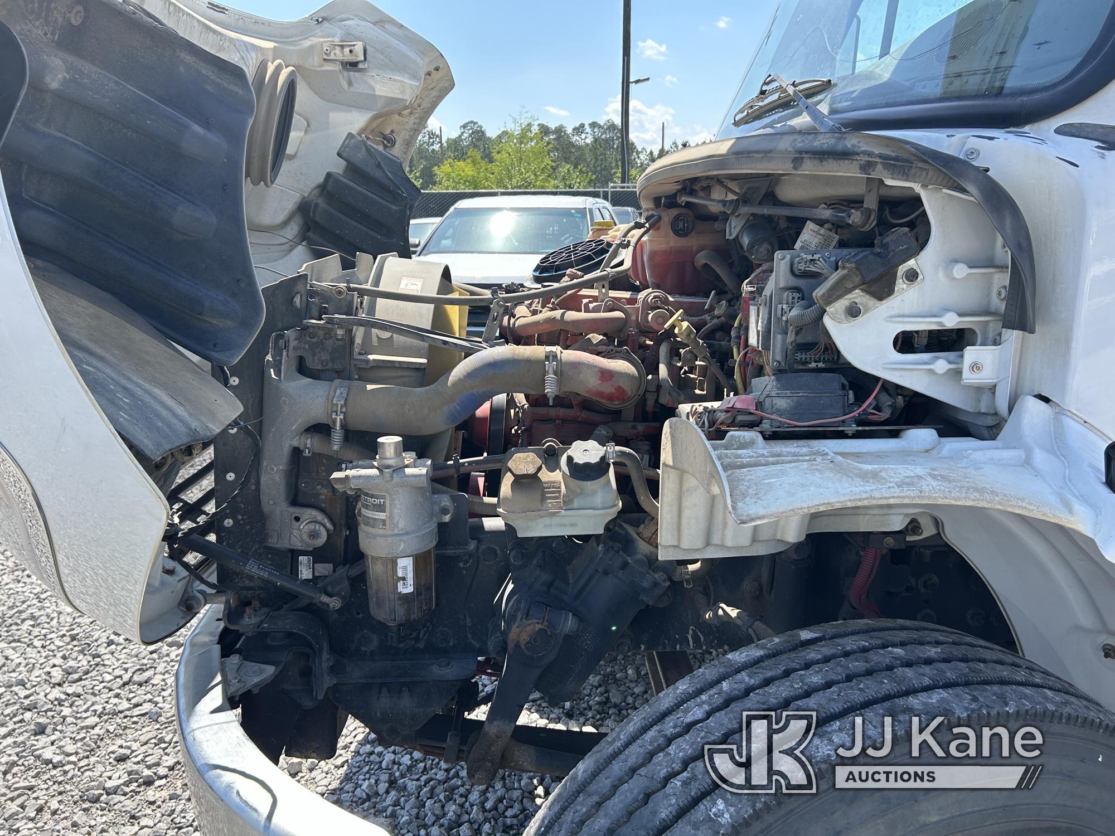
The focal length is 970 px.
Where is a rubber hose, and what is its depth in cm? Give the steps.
Location: (481, 388)
Edges: (319, 414), (638, 368)
Apparent size = √((638 - 319)² + (414 - 368)²) = 322 px
Actual size ≈ 58.0 cm
Depth = focal length · actual size / apparent size = 970 · 58.0 / 322 = 174.7 cm
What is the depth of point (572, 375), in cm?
177.1
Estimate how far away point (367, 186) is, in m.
2.407
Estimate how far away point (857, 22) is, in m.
1.808
